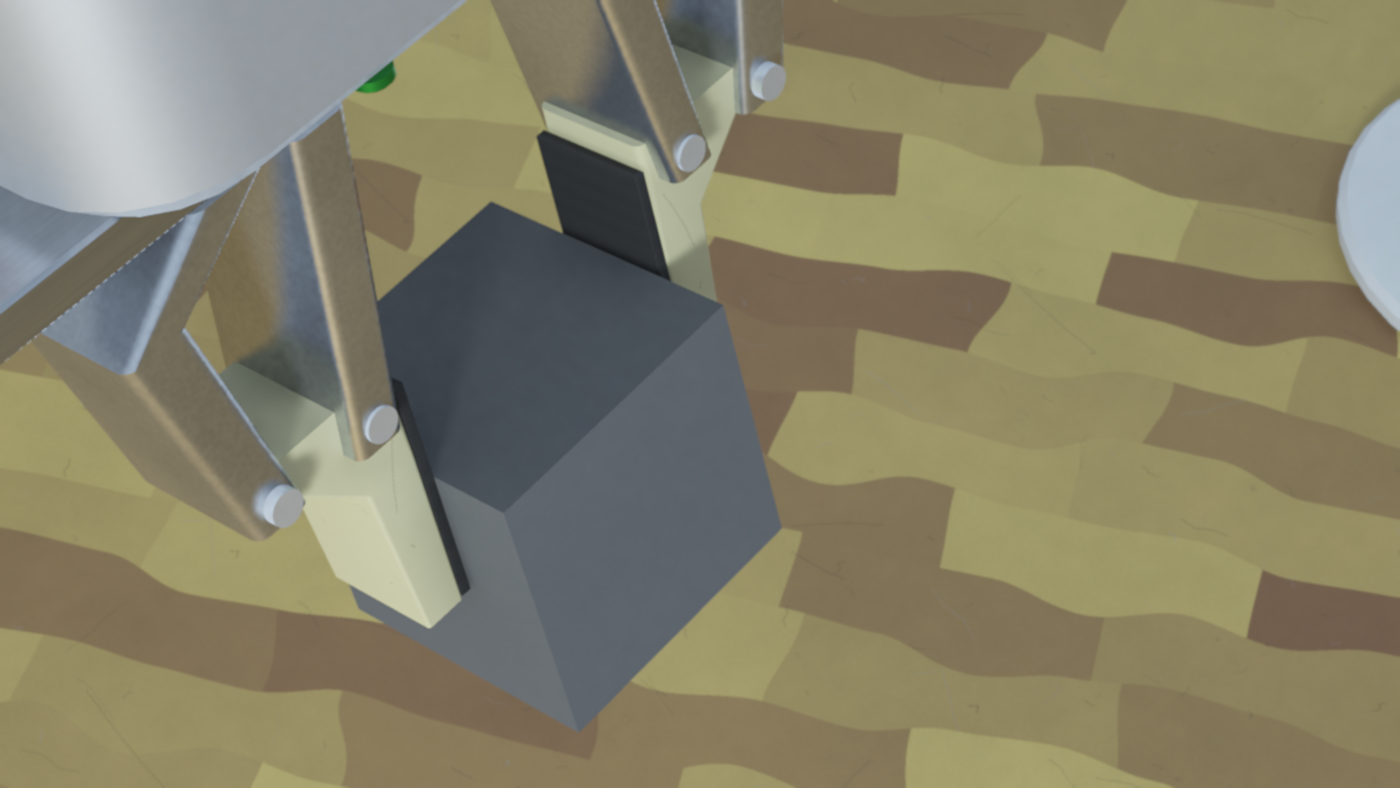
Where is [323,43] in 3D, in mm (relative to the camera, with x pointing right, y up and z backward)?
(-37, 34, -333)

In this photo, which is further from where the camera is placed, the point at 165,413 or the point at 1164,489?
the point at 1164,489

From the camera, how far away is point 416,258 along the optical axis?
890mm

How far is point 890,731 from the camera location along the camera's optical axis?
0.796 m

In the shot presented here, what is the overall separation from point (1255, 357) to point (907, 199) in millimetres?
103

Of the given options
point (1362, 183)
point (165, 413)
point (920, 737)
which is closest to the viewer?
point (165, 413)

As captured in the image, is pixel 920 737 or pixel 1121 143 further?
pixel 1121 143

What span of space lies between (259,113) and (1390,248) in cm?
59.5

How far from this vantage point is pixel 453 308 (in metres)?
0.412

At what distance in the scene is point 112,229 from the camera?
0.337 meters

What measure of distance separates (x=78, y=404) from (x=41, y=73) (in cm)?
54.9

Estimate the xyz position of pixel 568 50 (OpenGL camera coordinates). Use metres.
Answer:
(-0.015, 0.040, -0.394)

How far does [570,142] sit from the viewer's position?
40.7cm

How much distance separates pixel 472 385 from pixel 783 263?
491mm

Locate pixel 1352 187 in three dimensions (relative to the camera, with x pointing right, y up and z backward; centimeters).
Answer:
(17.2, 5.5, -89.5)

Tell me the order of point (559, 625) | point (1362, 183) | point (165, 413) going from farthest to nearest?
point (1362, 183), point (559, 625), point (165, 413)

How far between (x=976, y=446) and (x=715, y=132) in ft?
1.474

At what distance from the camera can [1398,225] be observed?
0.886 metres

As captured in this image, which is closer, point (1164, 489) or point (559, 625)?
point (559, 625)

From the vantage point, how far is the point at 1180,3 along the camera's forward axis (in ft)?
3.118

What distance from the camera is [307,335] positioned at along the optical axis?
369 millimetres

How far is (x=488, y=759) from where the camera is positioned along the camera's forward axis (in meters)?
0.791

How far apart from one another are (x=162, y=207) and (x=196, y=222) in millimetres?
13
